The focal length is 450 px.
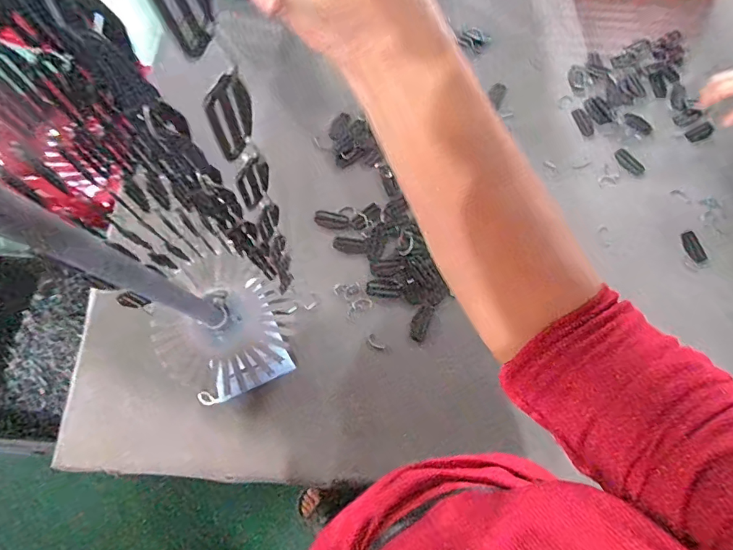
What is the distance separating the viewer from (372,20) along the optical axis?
165 mm

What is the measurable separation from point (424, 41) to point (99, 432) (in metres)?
0.780

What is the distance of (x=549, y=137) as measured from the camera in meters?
0.850

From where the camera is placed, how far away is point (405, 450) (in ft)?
2.274

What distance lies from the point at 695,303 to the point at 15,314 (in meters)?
1.301

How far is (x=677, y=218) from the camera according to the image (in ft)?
2.659

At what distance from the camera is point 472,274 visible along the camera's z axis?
9.80 inches

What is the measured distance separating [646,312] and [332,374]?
0.607 m

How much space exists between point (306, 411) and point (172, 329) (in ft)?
0.795

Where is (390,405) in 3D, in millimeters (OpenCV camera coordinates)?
(40, 210, 717)

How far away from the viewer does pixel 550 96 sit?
0.874m

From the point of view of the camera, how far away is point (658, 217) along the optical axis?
81.1 centimetres

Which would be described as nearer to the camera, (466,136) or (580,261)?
(466,136)

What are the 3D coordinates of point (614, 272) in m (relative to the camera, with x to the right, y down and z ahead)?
(0.477, -0.004, 0.844)

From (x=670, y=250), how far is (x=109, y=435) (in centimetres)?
101.1

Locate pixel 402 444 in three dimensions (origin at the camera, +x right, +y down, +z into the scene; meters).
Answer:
(0.056, 0.265, 0.696)

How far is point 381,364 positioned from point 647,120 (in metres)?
0.717

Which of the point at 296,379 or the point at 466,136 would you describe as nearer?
the point at 466,136

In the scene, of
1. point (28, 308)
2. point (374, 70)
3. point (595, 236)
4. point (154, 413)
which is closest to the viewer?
point (374, 70)

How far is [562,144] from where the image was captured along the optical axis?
0.850 meters

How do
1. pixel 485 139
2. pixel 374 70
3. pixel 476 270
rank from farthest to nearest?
pixel 476 270
pixel 485 139
pixel 374 70

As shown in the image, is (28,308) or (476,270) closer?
(476,270)

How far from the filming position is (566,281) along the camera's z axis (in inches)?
10.25
